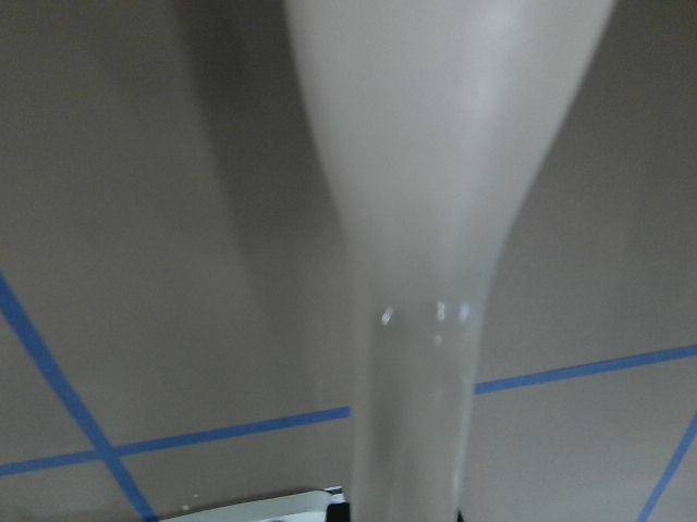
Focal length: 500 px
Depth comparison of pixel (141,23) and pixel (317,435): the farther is pixel (317,435).
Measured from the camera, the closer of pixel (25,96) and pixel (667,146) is pixel (25,96).
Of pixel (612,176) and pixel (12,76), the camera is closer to pixel (12,76).
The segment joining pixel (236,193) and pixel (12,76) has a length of 3 in.
